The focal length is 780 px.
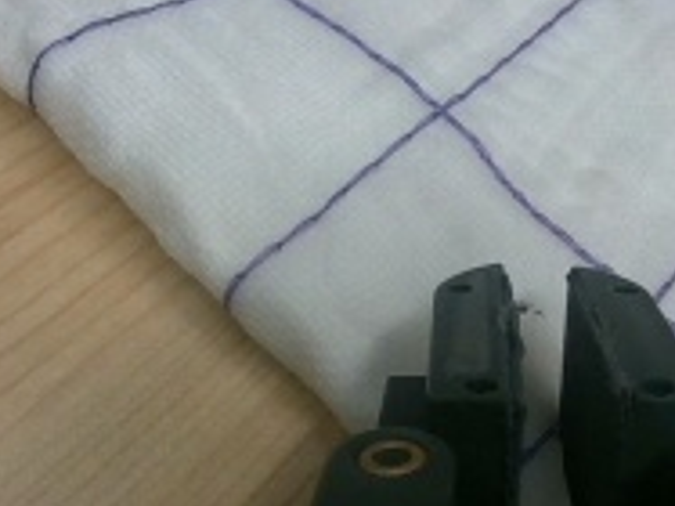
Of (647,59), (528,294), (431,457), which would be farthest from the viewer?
(647,59)

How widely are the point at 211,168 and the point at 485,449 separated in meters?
0.069

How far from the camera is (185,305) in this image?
0.117 m

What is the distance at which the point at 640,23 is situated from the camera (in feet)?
0.493

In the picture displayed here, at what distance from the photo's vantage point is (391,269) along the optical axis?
4.08 inches

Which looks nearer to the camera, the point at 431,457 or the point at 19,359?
the point at 431,457

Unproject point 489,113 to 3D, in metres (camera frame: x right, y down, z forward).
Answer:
(0.027, -0.024, 0.136)

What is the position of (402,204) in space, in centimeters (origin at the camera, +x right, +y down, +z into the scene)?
(1.1, -0.8, 12.4)

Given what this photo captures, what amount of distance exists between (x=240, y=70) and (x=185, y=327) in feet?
0.152

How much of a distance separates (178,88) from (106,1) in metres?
0.023

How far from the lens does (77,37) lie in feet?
0.444

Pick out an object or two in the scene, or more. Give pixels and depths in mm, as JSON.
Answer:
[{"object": "cloth", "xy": [564, 110], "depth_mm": 138}]

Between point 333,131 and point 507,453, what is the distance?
73 mm

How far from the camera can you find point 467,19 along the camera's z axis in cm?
14.9

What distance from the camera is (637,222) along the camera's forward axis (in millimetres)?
125

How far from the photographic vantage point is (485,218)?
0.122m

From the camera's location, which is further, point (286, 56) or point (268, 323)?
point (286, 56)

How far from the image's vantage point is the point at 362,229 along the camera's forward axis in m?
0.113
